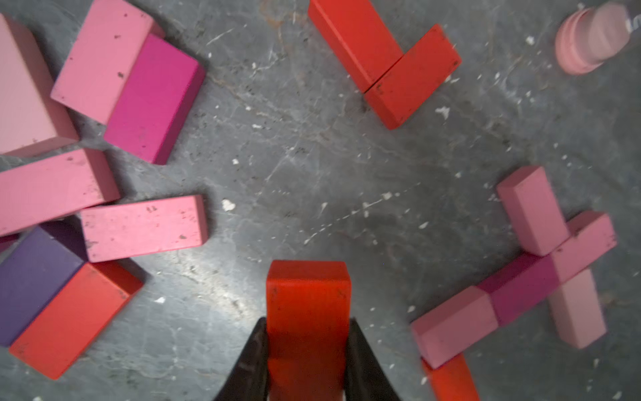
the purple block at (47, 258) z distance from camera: 11.8 cm
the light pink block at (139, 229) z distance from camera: 12.4 cm
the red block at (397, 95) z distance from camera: 14.6 cm
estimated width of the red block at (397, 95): 3.0 cm
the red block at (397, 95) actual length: 6.4 cm
